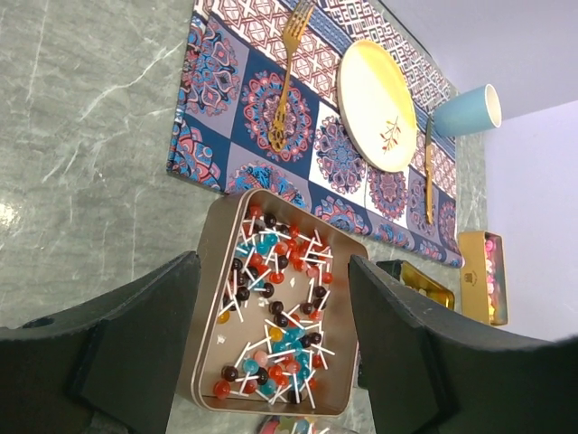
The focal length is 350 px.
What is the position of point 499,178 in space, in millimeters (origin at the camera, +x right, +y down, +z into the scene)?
(544, -104, 899)

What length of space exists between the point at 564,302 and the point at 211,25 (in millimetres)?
866

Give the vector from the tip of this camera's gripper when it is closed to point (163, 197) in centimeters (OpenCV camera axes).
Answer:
(-10.3, -3.7, 16.2)

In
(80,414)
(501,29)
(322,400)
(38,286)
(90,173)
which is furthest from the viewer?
(501,29)

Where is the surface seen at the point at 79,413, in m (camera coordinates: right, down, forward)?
(-0.042, 0.039, 0.070)

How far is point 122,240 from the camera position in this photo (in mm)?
284

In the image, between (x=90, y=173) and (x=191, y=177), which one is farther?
(x=191, y=177)

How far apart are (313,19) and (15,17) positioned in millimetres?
346

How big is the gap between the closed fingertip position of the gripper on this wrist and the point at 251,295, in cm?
22.1

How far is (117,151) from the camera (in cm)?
28.9

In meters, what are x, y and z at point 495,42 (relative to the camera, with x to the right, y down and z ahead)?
(0.416, -0.355, 0.702)

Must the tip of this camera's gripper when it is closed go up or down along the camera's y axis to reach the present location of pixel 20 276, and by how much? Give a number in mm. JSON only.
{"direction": "down", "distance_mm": 21}

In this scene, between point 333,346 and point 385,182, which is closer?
point 333,346

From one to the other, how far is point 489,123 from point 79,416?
0.728m

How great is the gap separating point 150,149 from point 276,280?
0.584 ft

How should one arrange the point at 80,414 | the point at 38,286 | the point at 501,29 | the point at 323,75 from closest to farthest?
1. the point at 80,414
2. the point at 38,286
3. the point at 323,75
4. the point at 501,29

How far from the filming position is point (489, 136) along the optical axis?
3.092 feet

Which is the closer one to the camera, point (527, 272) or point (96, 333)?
point (96, 333)

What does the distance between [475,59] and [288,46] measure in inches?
20.69

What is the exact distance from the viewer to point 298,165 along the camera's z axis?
1.405 feet

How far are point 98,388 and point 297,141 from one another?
38.4 centimetres

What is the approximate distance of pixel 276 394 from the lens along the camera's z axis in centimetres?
35.0

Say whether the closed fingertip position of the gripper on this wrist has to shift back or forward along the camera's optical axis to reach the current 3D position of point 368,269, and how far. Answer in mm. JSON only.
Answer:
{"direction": "back", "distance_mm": 29}

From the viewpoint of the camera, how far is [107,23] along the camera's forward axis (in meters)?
0.294

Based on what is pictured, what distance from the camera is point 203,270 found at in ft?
0.998

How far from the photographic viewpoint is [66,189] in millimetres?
261

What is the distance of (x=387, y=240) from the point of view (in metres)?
0.518
